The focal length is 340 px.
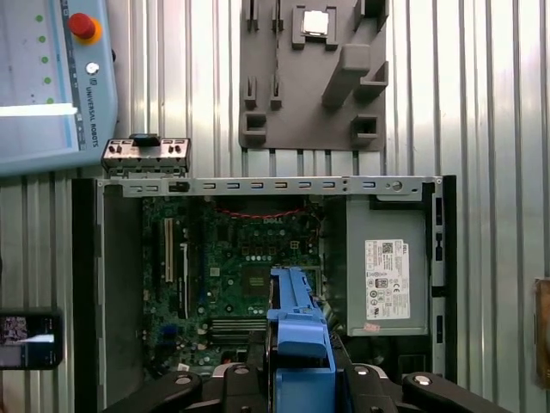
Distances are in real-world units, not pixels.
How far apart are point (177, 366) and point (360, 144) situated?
0.398 metres

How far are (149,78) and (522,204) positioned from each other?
1.875ft

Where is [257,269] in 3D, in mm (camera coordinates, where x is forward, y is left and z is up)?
(467, 24, -81)

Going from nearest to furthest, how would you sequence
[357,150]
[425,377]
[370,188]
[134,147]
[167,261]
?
1. [425,377]
2. [370,188]
3. [134,147]
4. [167,261]
5. [357,150]

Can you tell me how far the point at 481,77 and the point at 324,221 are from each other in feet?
1.032

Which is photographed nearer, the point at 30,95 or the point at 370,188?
the point at 370,188

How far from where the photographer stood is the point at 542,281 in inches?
18.86

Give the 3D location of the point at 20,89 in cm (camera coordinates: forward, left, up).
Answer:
(45.4, 34.4, 16.4)

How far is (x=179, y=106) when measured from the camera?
48.5 centimetres

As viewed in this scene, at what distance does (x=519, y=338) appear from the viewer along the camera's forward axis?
49.0 cm

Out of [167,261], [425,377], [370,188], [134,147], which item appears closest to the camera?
[425,377]

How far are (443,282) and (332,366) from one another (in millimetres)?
243

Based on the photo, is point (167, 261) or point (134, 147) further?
point (167, 261)

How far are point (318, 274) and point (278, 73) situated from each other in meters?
0.281

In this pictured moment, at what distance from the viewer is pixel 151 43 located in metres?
0.486

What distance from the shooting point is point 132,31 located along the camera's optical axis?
19.13 inches

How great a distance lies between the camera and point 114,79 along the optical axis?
48.4 centimetres

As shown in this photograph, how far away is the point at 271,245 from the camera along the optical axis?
46.6 centimetres

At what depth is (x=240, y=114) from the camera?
0.478 m

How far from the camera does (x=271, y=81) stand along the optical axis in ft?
1.561

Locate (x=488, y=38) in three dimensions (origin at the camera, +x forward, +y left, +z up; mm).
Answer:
(492, -313, 252)

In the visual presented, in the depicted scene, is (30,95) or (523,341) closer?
(30,95)

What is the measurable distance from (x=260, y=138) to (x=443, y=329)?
307 mm
